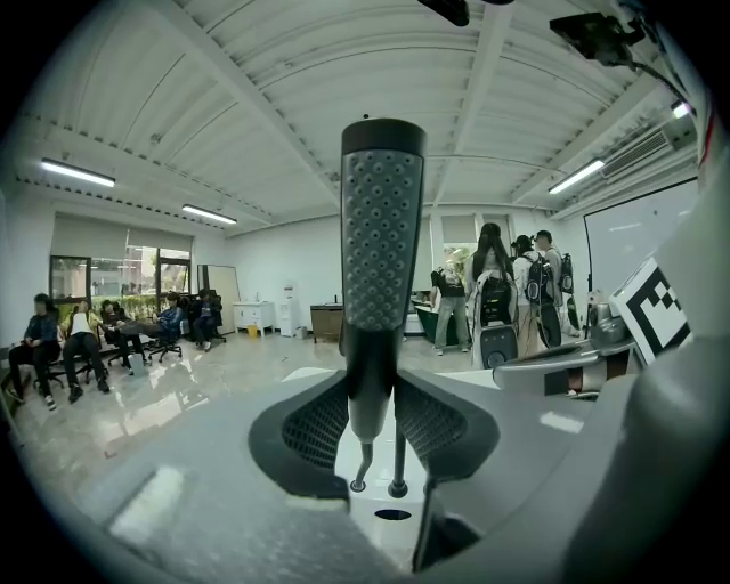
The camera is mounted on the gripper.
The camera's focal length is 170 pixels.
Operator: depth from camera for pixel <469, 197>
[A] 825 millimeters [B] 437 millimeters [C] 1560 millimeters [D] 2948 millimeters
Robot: D
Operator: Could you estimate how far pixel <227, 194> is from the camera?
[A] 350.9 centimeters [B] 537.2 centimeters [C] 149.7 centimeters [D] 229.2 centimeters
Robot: D
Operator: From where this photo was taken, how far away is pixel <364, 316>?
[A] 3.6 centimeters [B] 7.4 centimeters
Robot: B
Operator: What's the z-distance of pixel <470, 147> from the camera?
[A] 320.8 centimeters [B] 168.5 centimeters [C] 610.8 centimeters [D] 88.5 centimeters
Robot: B
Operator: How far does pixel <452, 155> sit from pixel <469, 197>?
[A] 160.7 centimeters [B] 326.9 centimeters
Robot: A
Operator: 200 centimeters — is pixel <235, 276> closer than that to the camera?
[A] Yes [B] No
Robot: B
